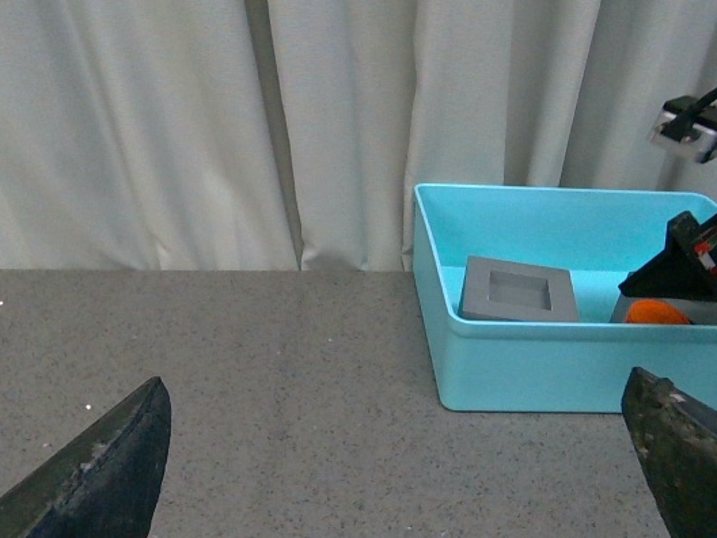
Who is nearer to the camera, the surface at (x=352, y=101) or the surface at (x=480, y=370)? the surface at (x=480, y=370)
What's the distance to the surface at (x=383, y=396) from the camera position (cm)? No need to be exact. 46 cm
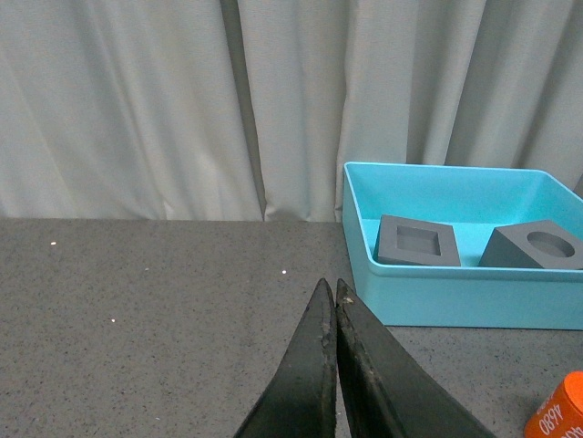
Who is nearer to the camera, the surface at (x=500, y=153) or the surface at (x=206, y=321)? the surface at (x=206, y=321)
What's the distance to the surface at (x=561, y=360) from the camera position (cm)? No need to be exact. 40 cm
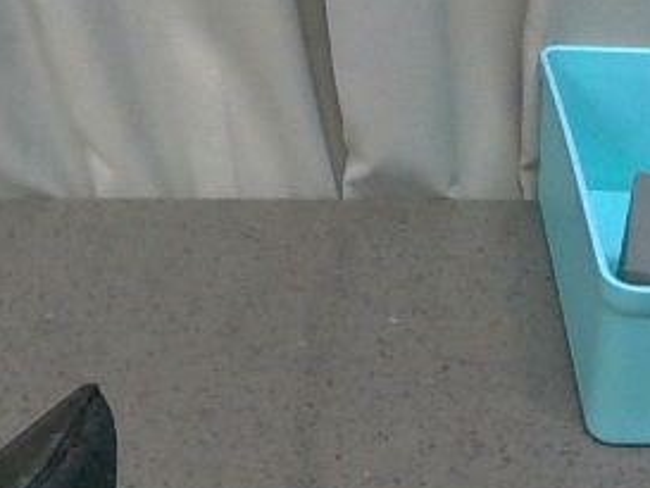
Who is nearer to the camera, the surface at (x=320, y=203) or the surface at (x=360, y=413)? the surface at (x=360, y=413)
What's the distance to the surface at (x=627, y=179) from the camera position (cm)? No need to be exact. 61 cm
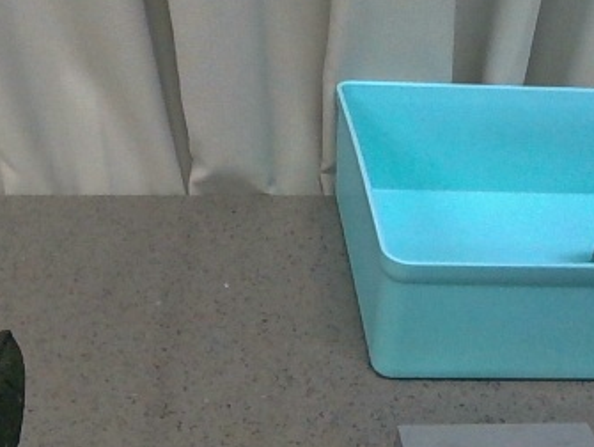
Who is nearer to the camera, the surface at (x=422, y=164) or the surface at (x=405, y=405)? the surface at (x=405, y=405)
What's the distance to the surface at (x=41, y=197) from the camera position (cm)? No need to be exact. 60 cm
